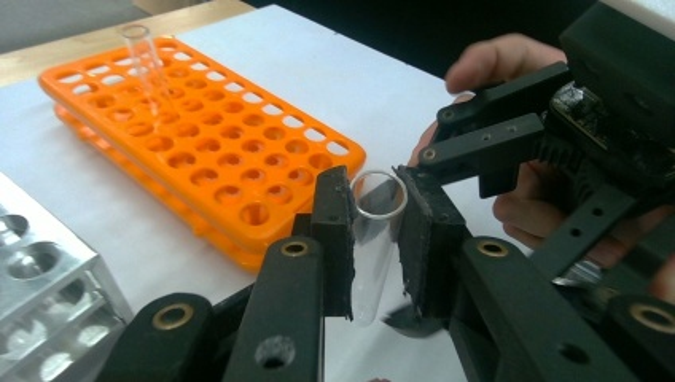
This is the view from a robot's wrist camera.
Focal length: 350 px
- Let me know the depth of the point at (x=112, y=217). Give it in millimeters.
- 249 mm
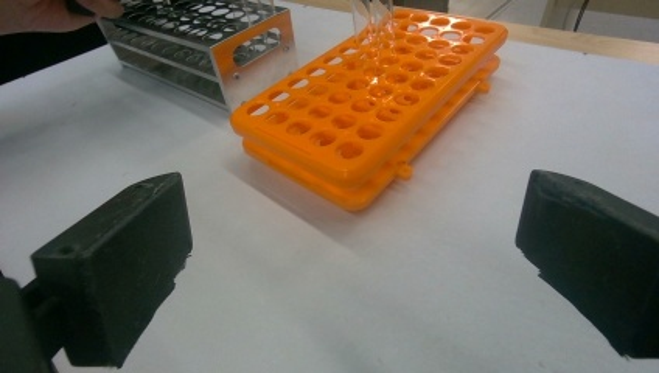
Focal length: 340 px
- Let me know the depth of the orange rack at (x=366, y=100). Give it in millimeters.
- 252 mm
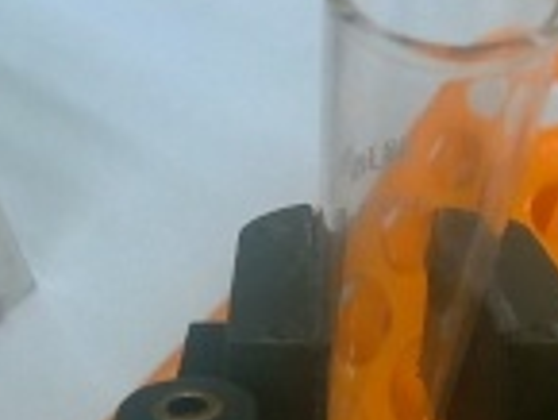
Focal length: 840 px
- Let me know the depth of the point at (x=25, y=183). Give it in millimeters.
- 230 mm
